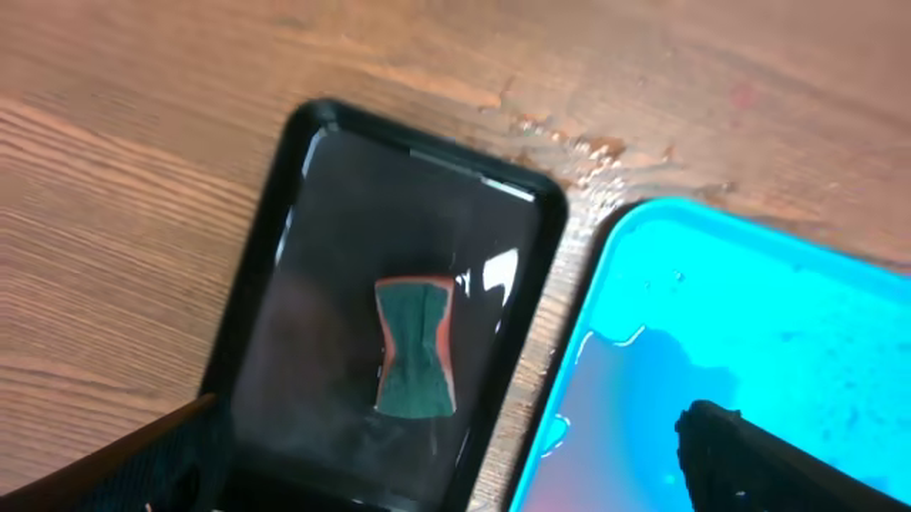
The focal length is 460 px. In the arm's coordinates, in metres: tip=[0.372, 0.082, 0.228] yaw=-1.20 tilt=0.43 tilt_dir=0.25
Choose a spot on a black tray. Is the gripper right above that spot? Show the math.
Black tray: at (387, 204)
Spot straight below the gripper: (439, 299)
Gap right in the image: about -0.036 m
Gap up in the image: about 0.064 m
Image right, in the arm's axes = (cos(yaw), sin(yaw)) = (cos(-1.20), sin(-1.20)) = (0.362, -0.932)
Image up, in the arm's axes = (-sin(yaw), cos(yaw)) = (0.932, 0.362)
Move = gap right * image right + gap up * image up = -0.036 * (0.362, -0.932) + 0.064 * (0.932, 0.362) = (0.047, 0.057) m
Target = tip + move = (0.372, 0.082) + (0.047, 0.057) = (0.419, 0.139) m
Distance to move = sqrt(0.047^2 + 0.057^2) = 0.074 m
Lined up (within 0.02 m)? 0.074 >= 0.02, so no
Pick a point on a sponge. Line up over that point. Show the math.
Sponge: at (416, 393)
Spot straight below the gripper: (439, 299)
Gap right in the image: about -0.014 m
Gap up in the image: about -0.062 m
Image right, in the arm's axes = (cos(yaw), sin(yaw)) = (cos(-1.20), sin(-1.20)) = (0.362, -0.932)
Image up, in the arm's axes = (-sin(yaw), cos(yaw)) = (0.932, 0.362)
Move = gap right * image right + gap up * image up = -0.014 * (0.362, -0.932) + (-0.062) * (0.932, 0.362) = (-0.063, -0.009) m
Target = tip + move = (0.372, 0.082) + (-0.063, -0.009) = (0.309, 0.073) m
Distance to move = sqrt((-0.063)^2 + (-0.009)^2) = 0.064 m
Lined up already (within 0.02 m)? 0.064 >= 0.02, so no
